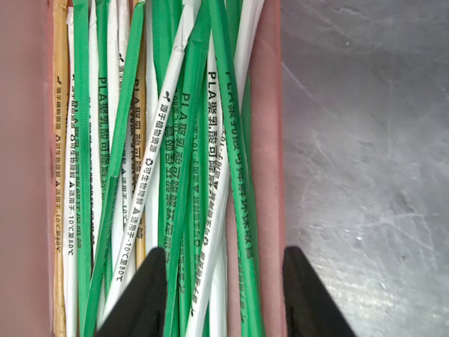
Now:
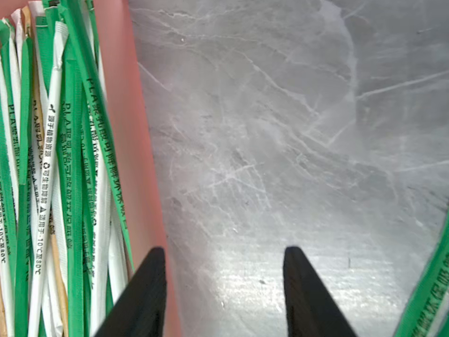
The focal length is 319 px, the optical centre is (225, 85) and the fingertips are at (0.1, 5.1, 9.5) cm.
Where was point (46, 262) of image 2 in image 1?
[129, 269]
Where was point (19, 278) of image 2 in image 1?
[91, 279]
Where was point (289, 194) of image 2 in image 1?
out of view
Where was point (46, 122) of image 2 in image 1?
[153, 109]
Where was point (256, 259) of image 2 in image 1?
[404, 324]
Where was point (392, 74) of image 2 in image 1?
out of view
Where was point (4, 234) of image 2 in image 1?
[75, 224]
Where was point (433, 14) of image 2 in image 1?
out of view
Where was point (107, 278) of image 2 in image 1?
[207, 305]
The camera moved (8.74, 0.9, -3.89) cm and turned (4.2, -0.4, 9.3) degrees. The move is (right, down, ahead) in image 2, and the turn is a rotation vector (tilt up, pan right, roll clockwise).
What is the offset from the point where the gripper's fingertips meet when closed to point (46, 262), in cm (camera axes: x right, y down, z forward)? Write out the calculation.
Same point in image 1: (129, 269)
Lens distortion: small
Corrected for the turn = (129, 269) rotated by (-4.2, 0.4, -9.3) degrees = (161, 315)
Parallax in x = 161 - 46 = 115 px
Pixels from centre = 161 - 225 = -64 px
Depth = (focal length * move right - pixels from centre * move ahead) / parallax = (319 * 8.74 - (-64) * (-3.89)) / 115 = (2788.06 - 248.96) / 115 = 2539.1 / 115 = 22.1 cm
Right of the camera ~ -12.5 cm
Down from the camera ~ 11.5 cm
From the fingertips = (right, down, depth) - fingertips = (-12.5, 11.5, 22.1) - (0.1, 5.1, 9.5) = (-12.6, 6.4, 12.6) cm
If I closed now, would that point be between the fingertips? no
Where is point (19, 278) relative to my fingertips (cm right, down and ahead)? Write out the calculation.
Same point in image 1: (91, 279)
Lens distortion: small
Corrected for the turn = (91, 279) rotated by (-4.2, 0.4, -9.3) degrees = (123, 332)
Parallax in x = 123 - 19 = 104 px
Pixels from centre = 123 - 225 = -102 px
Depth = (focal length * move right - pixels from centre * move ahead) / parallax = (319 * 8.74 - (-102) * (-3.89)) / 104 = (2788.06 - 396.78) / 104 = 2391.28 / 104 = 23.0 cm
Right of the camera ~ -14.9 cm
Down from the camera ~ 13.1 cm
From the fingertips = (right, down, depth) - fingertips = (-14.9, 13.1, 23.0) - (0.1, 5.1, 9.5) = (-15.0, 8.0, 13.5) cm
If I closed now, would that point be between the fingertips? no
